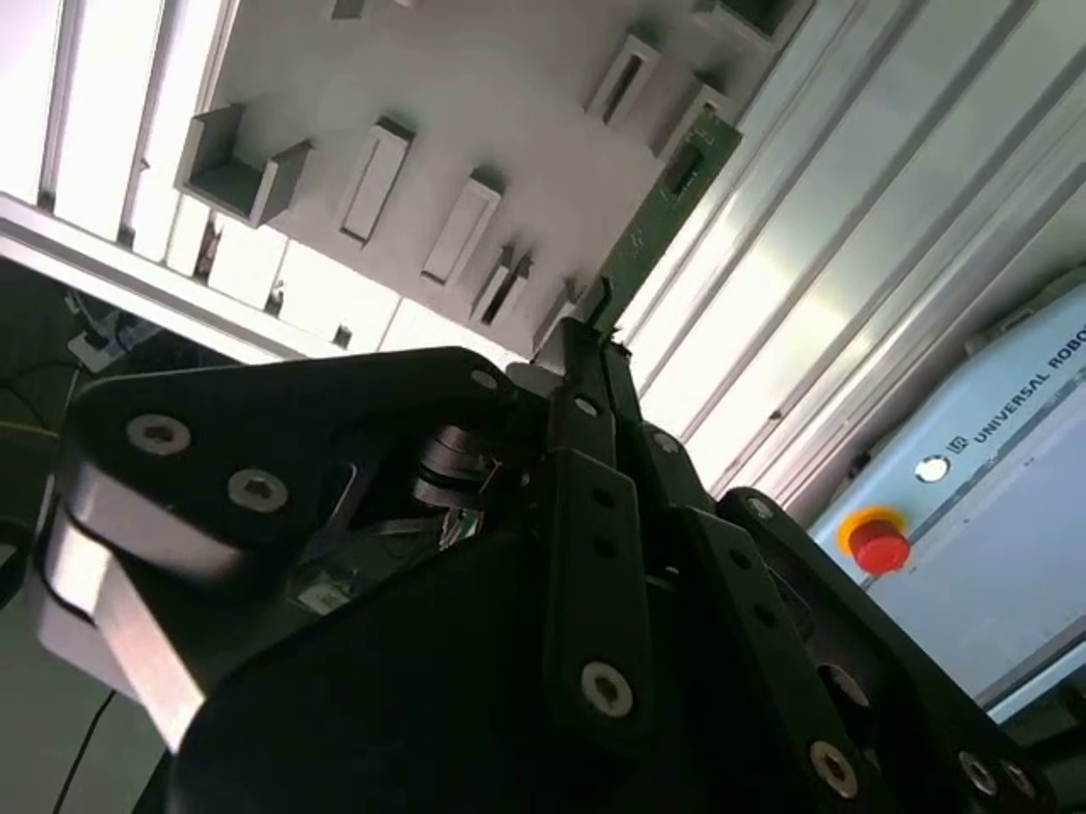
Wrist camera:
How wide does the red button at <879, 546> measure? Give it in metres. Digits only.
0.027
